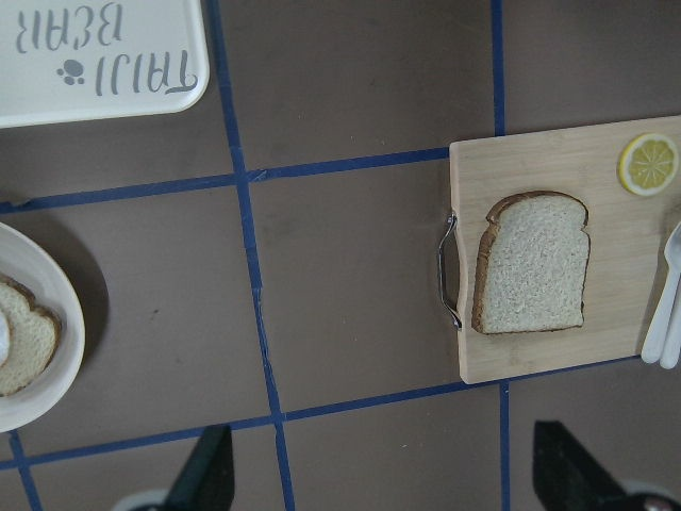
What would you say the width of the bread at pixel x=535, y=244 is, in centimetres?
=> Maybe 10.5 centimetres.
